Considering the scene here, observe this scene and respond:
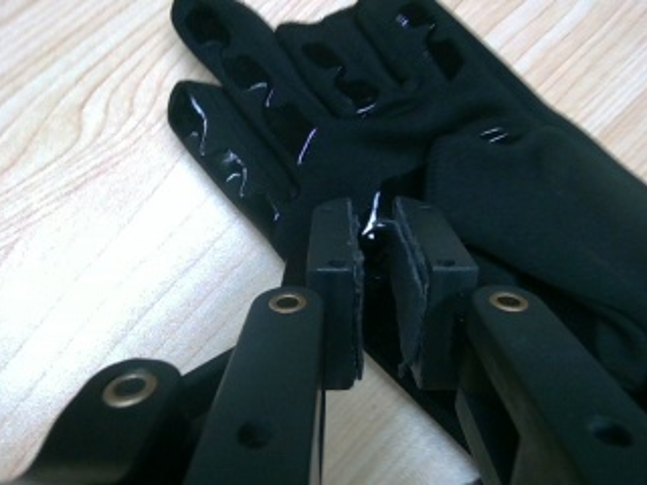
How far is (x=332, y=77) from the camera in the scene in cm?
13.7

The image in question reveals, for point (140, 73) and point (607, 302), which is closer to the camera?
point (607, 302)

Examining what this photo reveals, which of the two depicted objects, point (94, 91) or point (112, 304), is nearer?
point (112, 304)

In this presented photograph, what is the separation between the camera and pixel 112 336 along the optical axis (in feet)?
0.410

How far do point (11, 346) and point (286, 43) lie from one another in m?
0.120

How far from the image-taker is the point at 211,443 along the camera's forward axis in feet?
0.158

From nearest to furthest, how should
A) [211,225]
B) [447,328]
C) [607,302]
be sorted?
[447,328] → [607,302] → [211,225]

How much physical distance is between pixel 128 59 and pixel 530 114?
0.137 m

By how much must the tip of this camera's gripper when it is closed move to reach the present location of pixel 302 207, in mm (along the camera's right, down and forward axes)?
(-20, -12, 12)

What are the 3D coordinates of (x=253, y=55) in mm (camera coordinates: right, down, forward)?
(-21, -58, 136)

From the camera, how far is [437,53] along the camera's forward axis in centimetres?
14.6

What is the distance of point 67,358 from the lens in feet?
0.404

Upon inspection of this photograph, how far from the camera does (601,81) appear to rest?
0.151 meters

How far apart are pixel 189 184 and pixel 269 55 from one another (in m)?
0.047

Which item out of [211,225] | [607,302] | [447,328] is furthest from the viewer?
[211,225]

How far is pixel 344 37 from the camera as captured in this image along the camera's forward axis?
14.6 centimetres

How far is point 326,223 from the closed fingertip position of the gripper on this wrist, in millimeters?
20

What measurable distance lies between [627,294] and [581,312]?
1.3 centimetres

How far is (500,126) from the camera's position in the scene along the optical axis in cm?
13.6

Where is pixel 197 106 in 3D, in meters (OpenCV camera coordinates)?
(-0.037, -0.040, 0.129)

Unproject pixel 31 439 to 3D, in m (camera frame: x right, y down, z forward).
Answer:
(-0.076, 0.052, 0.117)

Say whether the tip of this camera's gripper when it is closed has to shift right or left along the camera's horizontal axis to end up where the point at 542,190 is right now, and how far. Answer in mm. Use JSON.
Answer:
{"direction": "right", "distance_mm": 51}

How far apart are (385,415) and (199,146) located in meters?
0.093

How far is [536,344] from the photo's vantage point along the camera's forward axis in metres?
0.061

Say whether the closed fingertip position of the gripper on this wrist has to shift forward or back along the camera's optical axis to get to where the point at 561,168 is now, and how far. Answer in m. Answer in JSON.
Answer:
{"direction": "forward", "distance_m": 0.020}

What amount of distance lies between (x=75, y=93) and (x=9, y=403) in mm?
97

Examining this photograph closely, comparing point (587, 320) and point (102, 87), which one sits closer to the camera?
point (587, 320)
